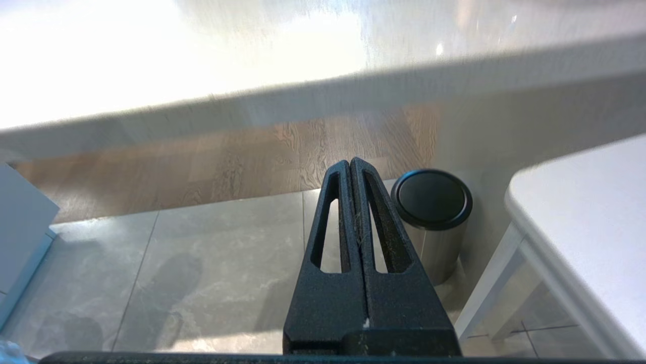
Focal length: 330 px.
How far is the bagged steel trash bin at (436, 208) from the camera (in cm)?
93.7
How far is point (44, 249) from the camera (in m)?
1.233
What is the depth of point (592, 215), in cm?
30.2
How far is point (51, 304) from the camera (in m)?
1.109
